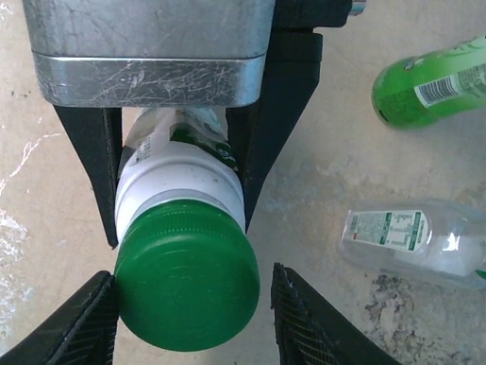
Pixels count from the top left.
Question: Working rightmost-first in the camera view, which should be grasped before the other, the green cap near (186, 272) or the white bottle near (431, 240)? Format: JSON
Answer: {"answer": "the white bottle"}

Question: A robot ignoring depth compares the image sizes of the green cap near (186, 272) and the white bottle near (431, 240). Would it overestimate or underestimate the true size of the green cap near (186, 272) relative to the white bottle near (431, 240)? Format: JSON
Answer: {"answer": "overestimate"}

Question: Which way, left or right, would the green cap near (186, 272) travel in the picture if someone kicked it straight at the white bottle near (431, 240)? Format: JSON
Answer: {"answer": "right"}

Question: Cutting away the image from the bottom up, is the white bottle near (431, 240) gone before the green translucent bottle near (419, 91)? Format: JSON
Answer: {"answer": "yes"}

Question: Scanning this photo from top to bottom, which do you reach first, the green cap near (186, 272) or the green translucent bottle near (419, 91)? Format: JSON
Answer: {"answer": "the green translucent bottle"}

